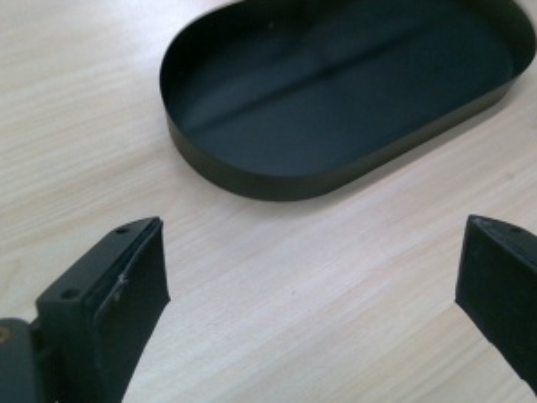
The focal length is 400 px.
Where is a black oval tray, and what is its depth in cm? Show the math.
Pixel: (343, 82)
Opposite edges: (162, 98), (499, 98)
Size in pixels = 499 - 162 = 337 px
Real size ≈ 23.8 cm
Distance from the camera = focal length × real size / size in pixels = 400 × 23.8 / 337 = 28.2 cm
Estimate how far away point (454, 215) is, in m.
0.25
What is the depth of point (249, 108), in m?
0.28
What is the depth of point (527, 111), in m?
0.30
